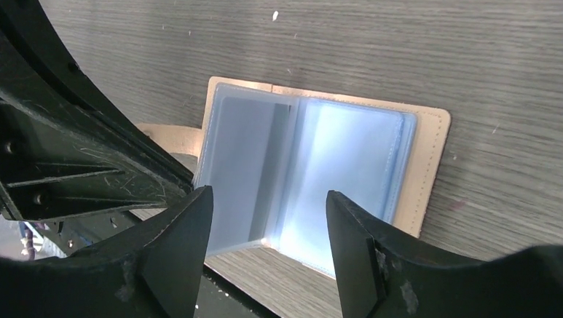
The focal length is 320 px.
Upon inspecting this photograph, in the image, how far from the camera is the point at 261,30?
20.6 cm

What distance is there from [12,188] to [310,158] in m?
0.145

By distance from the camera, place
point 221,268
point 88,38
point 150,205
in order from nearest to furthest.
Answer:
point 150,205, point 221,268, point 88,38

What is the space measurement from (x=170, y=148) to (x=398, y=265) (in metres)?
0.230

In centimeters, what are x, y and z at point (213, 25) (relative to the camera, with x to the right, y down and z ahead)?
(-5.0, -9.7, 22.9)

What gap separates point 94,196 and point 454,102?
182mm

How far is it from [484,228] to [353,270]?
0.083 m

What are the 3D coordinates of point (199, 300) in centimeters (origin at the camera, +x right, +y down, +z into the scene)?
(-6.7, 11.5, 25.3)

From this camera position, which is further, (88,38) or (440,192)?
(88,38)

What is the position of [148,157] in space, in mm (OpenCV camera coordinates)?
(-64, -1, 149)

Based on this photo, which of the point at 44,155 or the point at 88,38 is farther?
the point at 88,38

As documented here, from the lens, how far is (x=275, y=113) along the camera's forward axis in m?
0.174

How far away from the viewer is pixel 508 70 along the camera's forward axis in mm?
137

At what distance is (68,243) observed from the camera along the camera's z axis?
36.7 centimetres

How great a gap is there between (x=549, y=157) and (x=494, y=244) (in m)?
0.043

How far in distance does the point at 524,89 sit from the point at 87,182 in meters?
0.203

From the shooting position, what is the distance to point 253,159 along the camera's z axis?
0.171 metres

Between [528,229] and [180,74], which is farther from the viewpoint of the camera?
[180,74]

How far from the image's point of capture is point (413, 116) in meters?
0.155

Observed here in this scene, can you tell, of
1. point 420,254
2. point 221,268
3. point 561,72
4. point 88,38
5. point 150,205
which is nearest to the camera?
point 420,254

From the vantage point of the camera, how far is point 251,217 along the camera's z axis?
183 millimetres

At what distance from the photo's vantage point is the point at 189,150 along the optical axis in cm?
24.7

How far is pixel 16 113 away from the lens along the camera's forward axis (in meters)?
0.129
